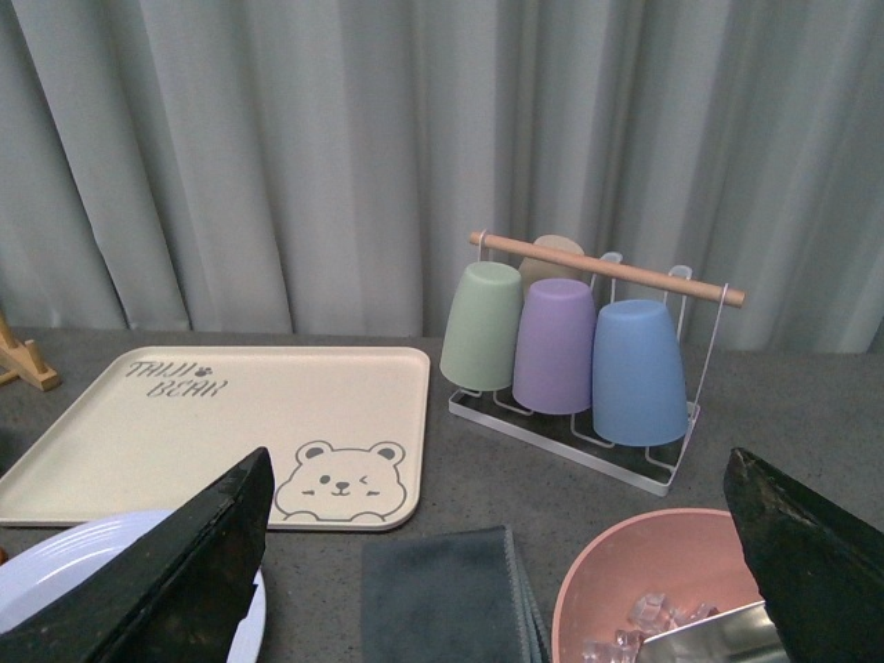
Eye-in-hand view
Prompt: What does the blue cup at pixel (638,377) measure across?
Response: Best guess: 6.9 cm.

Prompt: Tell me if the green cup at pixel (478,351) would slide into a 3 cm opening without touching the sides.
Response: No

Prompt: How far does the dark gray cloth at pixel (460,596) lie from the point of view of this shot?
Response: About 38.1 cm.

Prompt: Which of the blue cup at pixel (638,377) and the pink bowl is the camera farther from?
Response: The blue cup.

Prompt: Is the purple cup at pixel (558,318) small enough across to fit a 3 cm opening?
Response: No

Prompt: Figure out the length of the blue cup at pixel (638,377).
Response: About 11.7 cm, I think.

